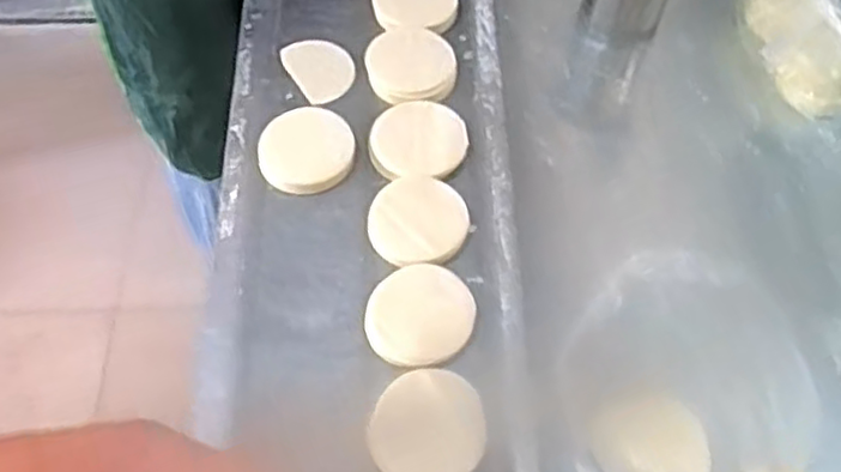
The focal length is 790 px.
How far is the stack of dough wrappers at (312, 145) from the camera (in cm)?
73.2
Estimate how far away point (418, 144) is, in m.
0.735
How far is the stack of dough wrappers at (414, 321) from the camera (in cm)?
65.0
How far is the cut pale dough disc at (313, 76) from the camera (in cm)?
80.6
